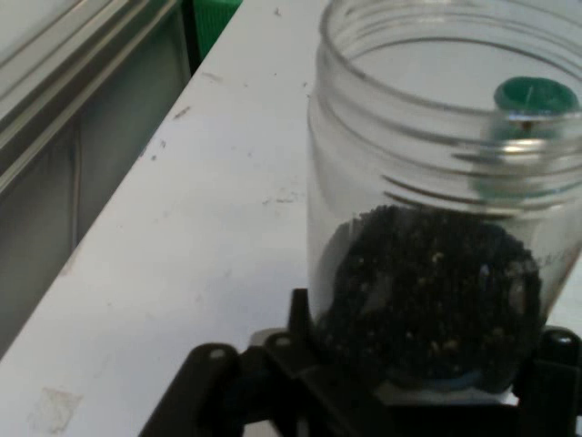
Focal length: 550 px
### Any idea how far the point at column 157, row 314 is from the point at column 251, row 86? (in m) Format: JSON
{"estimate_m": 0.217}

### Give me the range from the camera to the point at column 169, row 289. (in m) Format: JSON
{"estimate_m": 0.285}

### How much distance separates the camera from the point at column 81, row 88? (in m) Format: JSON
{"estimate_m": 0.509}

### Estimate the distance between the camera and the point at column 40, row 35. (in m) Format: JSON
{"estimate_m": 0.508}

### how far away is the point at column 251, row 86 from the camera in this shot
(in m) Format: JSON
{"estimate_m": 0.427}

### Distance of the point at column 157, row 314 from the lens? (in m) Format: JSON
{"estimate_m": 0.274}

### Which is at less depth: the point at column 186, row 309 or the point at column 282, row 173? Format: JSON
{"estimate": "point at column 186, row 309"}

